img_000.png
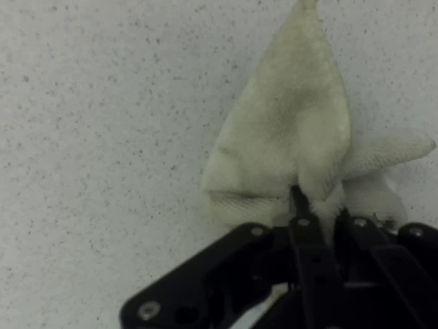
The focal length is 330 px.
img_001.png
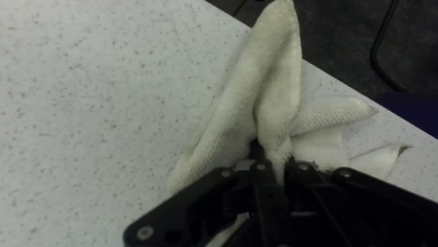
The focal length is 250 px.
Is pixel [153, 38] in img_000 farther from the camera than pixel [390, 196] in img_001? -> Yes
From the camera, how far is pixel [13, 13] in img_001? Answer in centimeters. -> 13.4
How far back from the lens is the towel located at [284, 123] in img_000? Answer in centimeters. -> 15.6
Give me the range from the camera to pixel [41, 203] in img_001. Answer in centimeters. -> 15.2
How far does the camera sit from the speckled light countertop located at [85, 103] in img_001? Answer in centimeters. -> 14.9
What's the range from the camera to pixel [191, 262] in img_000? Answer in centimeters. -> 10.4
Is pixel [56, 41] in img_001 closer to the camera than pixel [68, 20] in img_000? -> Yes
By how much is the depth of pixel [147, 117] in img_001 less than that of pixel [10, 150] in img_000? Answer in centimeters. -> 6.5
